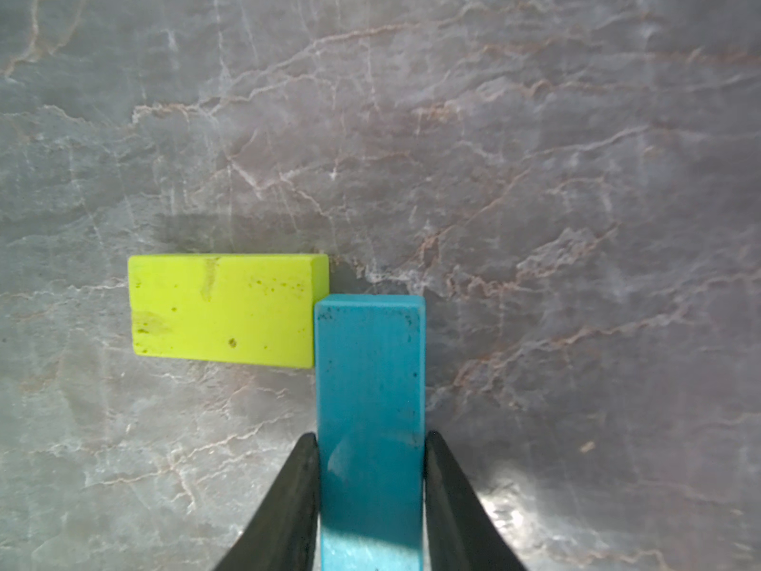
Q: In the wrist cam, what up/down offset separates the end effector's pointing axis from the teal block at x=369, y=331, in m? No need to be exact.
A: 0.04 metres up.
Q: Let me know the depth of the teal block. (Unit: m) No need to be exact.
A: Maybe 0.08 metres.
